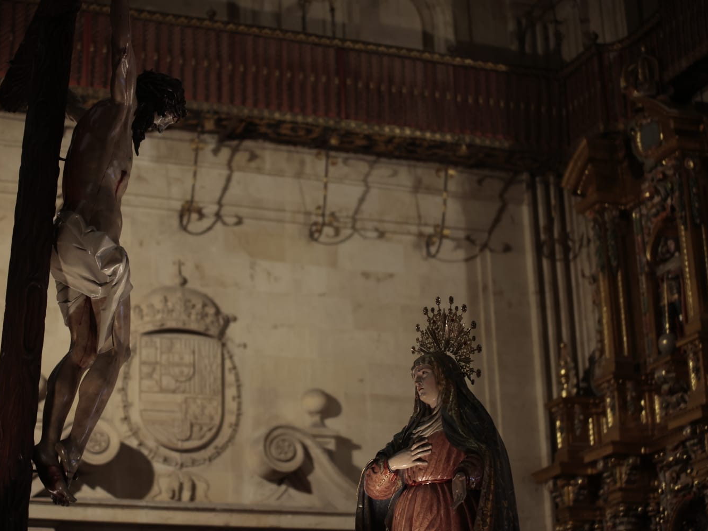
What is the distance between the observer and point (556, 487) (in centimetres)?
1109

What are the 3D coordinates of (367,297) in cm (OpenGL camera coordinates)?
(12, -28, -1166)

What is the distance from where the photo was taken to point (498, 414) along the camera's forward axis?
11628 mm

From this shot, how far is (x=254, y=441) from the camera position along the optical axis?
10717 mm

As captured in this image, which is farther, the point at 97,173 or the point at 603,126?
the point at 603,126

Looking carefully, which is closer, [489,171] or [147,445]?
[147,445]

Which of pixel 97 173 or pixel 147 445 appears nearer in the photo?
pixel 97 173

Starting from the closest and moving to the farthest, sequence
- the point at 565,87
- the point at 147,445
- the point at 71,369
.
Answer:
the point at 71,369, the point at 147,445, the point at 565,87

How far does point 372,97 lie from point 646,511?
4155mm

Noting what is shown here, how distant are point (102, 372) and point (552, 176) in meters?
7.83

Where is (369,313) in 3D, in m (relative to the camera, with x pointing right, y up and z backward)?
(0.14, -0.41, -11.62)

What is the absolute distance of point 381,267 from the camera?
11.8m

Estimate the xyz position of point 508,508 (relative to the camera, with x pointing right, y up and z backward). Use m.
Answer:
(0.69, -1.09, -6.00)

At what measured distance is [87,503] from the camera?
9.86 metres

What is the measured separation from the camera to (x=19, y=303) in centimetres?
483

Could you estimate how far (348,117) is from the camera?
11.5 m

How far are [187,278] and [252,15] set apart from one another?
8.67 feet

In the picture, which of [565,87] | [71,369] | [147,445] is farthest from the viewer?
[565,87]

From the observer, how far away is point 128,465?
1035 cm

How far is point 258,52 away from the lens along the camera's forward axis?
1140 cm

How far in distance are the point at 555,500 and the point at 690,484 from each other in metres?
1.83

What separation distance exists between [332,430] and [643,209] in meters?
3.14

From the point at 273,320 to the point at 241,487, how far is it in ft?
4.83
